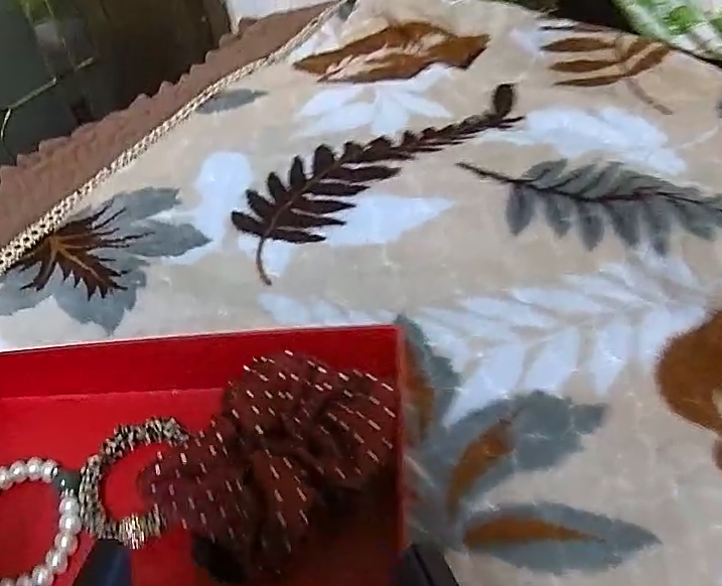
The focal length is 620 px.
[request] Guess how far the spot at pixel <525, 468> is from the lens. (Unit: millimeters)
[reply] around 236 millimeters
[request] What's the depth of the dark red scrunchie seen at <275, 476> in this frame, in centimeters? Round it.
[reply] around 19 centimeters
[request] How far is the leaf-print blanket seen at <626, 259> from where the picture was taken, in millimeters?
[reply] around 296 millimeters
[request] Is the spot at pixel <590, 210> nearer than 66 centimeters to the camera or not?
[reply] yes
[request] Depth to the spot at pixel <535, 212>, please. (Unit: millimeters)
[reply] around 325 millimeters
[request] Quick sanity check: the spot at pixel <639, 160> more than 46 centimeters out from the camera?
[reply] no
